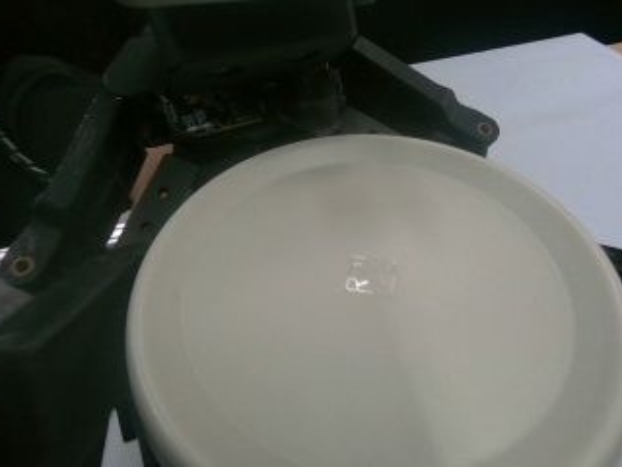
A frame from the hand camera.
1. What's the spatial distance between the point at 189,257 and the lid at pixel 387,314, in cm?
about 3.9cm
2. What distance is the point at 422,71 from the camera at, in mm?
about 460mm
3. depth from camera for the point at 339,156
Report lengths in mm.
about 99mm
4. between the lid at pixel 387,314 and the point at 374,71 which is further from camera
the point at 374,71
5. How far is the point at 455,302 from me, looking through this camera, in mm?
about 78mm
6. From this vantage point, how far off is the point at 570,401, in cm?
about 6.6cm
